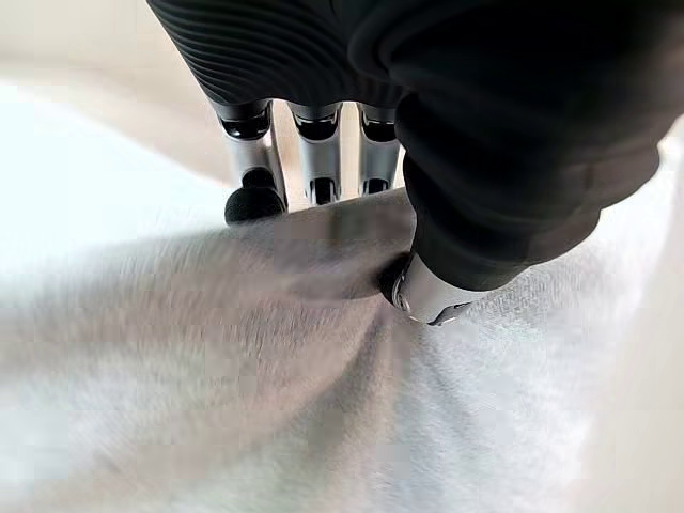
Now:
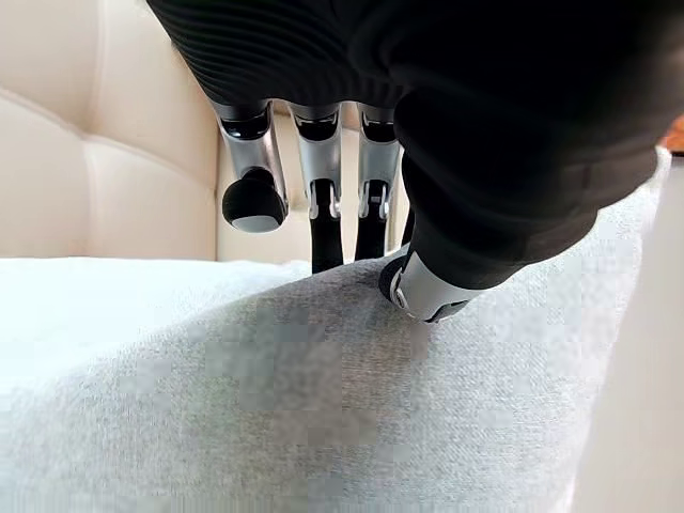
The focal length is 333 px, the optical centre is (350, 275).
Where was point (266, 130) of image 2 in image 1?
on the gripper
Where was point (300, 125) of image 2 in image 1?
on the gripper
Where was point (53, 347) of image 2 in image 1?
out of view
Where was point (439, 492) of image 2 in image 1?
out of view
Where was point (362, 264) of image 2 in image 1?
moved
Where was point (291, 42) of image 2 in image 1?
on the gripper
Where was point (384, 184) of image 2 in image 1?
on the gripper
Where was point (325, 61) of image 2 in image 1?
on the gripper
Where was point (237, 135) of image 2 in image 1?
on the gripper
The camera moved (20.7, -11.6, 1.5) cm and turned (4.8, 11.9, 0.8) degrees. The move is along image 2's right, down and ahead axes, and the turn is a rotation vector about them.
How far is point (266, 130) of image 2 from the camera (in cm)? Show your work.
In image 1: it moves with the camera, so can't triangulate
Depth by eye ~ 12.8 cm
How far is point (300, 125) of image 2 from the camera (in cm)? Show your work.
In image 1: it moves with the camera, so can't triangulate
Depth by eye ~ 13.0 cm
